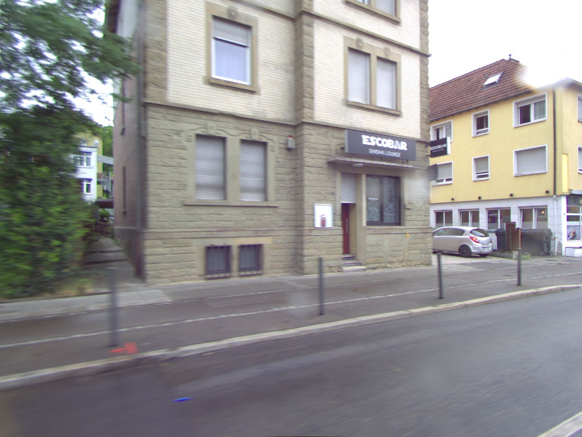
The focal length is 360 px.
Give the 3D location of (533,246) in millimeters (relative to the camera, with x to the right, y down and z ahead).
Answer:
(13308, 1484, 19089)

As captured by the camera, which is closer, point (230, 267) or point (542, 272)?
point (230, 267)

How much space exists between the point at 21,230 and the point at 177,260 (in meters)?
3.31

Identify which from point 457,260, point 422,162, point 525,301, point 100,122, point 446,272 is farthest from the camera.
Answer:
point 457,260

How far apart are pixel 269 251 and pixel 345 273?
2.41 meters

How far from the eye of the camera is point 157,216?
30.6ft

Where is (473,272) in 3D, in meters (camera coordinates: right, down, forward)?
(5.83, 1.65, 11.20)

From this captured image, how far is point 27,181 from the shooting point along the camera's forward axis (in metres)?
7.98

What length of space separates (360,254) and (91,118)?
8960 millimetres

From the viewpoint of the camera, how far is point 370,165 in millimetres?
12275

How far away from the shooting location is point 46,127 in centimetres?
788

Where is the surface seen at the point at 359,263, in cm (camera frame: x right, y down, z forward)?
(232, 146, 1195)

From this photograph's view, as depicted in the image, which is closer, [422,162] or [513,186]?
[422,162]

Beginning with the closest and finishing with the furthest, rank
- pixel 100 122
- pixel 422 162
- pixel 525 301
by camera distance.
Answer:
pixel 525 301 < pixel 100 122 < pixel 422 162

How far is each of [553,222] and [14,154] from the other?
23.2m

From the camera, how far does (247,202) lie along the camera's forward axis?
10506mm

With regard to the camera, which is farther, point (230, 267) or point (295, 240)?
point (295, 240)

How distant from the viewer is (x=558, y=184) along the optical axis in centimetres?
1871

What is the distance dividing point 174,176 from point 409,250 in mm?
8493

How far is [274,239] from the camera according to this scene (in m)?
10.9

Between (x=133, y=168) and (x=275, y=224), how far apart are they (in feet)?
15.6

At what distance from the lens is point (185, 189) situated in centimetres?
972

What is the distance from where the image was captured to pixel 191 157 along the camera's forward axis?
9.84m
